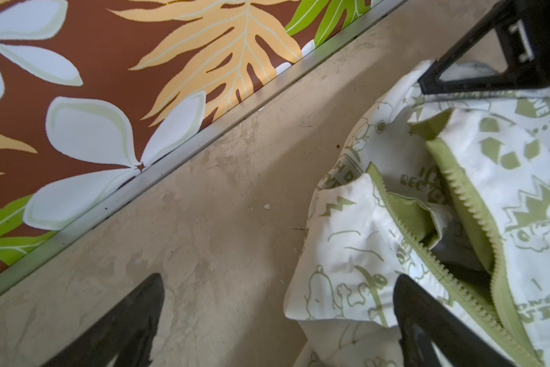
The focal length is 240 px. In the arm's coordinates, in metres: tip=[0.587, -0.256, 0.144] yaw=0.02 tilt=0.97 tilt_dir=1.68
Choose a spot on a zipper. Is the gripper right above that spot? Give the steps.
Zipper: pixel (437, 269)
Going straight down, the gripper lands at: (291, 289)
Offset right in the picture ≈ 0.086 m
Offset up in the picture ≈ 0.009 m
Picture right, in the arm's axes = (cos(yaw), sin(yaw)) = (cos(0.02), sin(0.02)) = (1.000, 0.020)
Picture up, in the arm's axes = (-sin(yaw), cos(yaw)) = (-0.020, 1.000)
Move = offset right × picture right + offset up × picture up = 0.086 × (1.000, 0.020) + 0.009 × (-0.020, 1.000) = (0.086, 0.011) m
Target = tip + move = (0.587, -0.256) + (0.086, 0.011) = (0.673, -0.245) m
Length of the move = √(0.086² + 0.011²) = 0.087 m
Lined up (within 0.02 m)? 0.087 ≥ 0.02, so no
